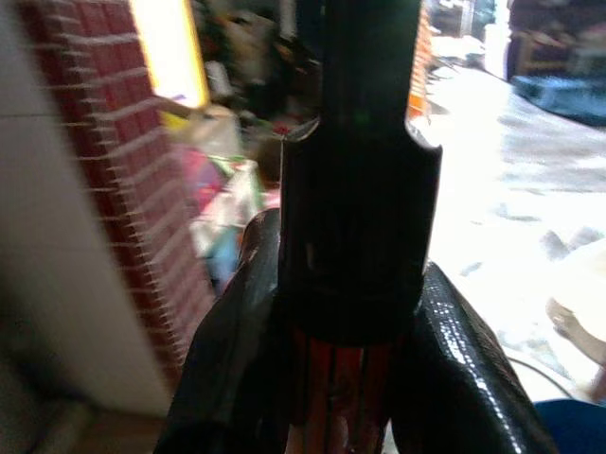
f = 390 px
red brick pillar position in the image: (105, 190)
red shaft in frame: yes
